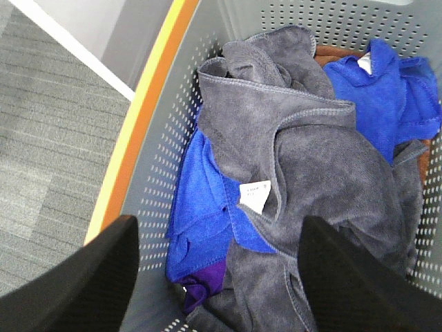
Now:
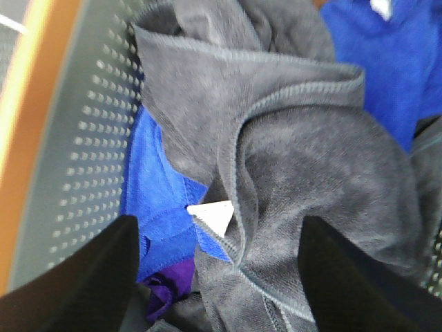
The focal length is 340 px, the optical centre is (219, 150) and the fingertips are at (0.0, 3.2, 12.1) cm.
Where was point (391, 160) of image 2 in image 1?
[376, 163]
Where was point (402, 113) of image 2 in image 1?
[384, 139]
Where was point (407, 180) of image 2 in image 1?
[390, 180]
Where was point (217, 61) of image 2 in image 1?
[257, 93]
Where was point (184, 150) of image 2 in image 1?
[231, 156]
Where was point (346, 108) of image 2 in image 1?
[344, 127]
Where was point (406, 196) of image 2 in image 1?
[389, 190]
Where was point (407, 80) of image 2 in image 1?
[386, 116]
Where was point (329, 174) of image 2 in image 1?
[334, 173]
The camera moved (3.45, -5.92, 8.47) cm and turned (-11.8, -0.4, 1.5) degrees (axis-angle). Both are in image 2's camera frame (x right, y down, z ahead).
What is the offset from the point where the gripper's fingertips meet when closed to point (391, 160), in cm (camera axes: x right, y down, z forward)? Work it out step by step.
Match in image 1: (376, 163)
Lens distortion: small
Corrected for the turn = (376, 163) rotated by (11.8, 0.4, -1.5) degrees = (381, 88)
Disparity in y = 88 - 160 = -72 px
Pixels from centre = 88 - 150 = -62 px
Depth = (focal length * move down - pixels from centre * move ahead) / disparity = (340 * (-5.92) - (-62) * 8.47) / (-72) = (-2012.8 - (-525.14)) / (-72) = -1487.66 / (-72) = 20.7 cm
Right of the camera = (x - centre x) * depth / focal length = (391 - 219) * 20.7 / 340 = 10.5 cm
Down from the camera = (y - centre y) * depth / focal length = (160 - 150) * 20.7 / 340 = 0.6 cm
Offset = (right, down, depth) - fingertips = (10.5, 0.6, 20.7) - (0.0, 3.2, 12.1) = (10.5, -2.6, 8.6) cm
Between the fingers? no
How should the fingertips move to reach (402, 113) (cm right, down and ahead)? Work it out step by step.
Match in image 1: (384, 139)
Lens distortion: small
Corrected for the turn = (384, 139) rotated by (11.8, 0.4, -1.5) degrees = (391, 63)
Disparity in y = 63 - 113 = -50 px
Pixels from centre = 63 - 150 = -87 px
Depth = (focal length * move down - pixels from centre * move ahead) / disparity = (340 * (-5.92) - (-87) * 8.47) / (-50) = (-2012.8 - (-736.89)) / (-50) = -1275.91 / (-50) = 25.5 cm
Right of the camera ≈ 13.6 cm
Down from the camera ≈ -2.8 cm
Offset = (right, down, depth) - fingertips = (13.6, -2.8, 25.5) - (0.0, 3.2, 12.1) = (13.6, -6.0, 13.4) cm
Between the fingers? no
